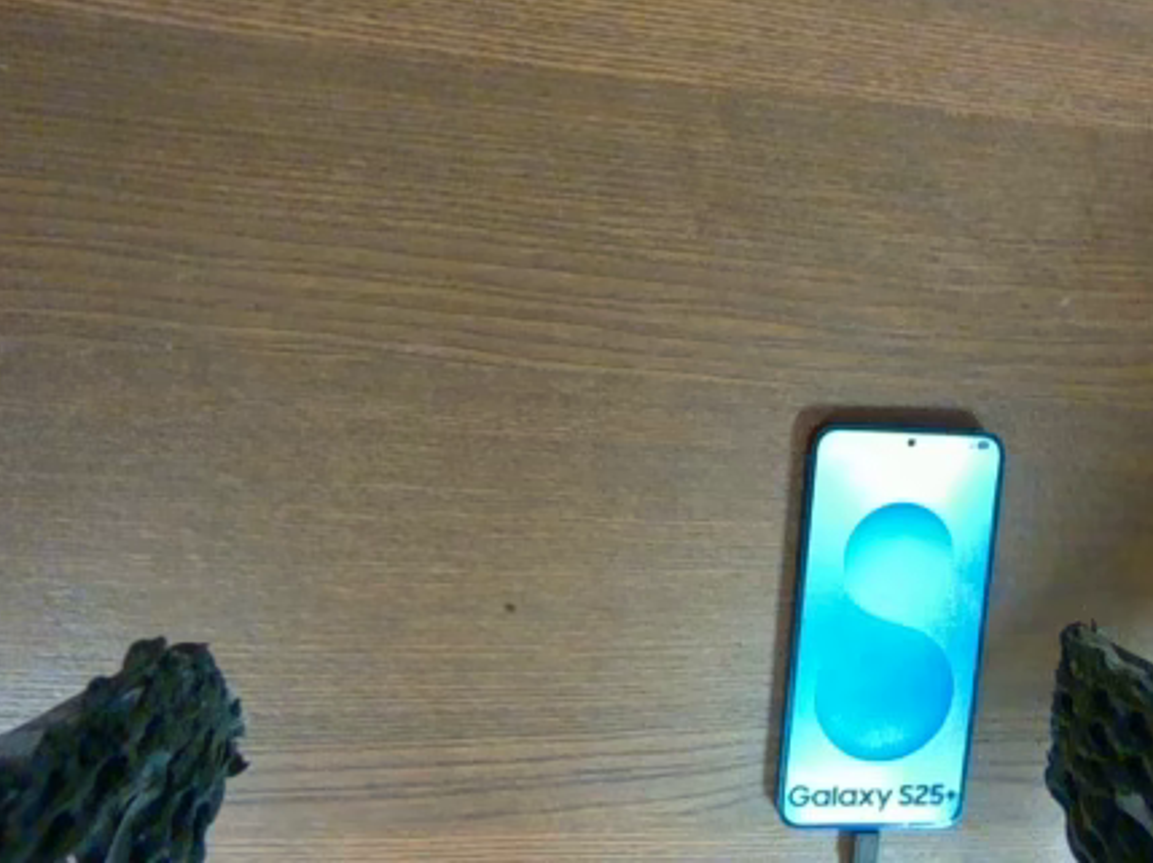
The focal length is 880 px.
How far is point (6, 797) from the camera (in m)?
0.06
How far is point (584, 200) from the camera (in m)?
0.30
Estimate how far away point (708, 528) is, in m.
0.32
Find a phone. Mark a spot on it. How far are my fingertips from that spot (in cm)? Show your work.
Where the fingertips would meet: pixel (638, 690), depth ≈ 9.5 cm
Phone: pixel (904, 485), depth ≈ 32.5 cm
Ahead = object depth - fingertip depth = 32.5 - 9.5 = 23.0 cm
Right of the fingertips ≈ 9.7 cm
Down from the fingertips ≈ 0.5 cm
Total distance = √(ahead² + right² + down²) = √(23.0² + 9.7² + 0.5²) = 25.0 cm
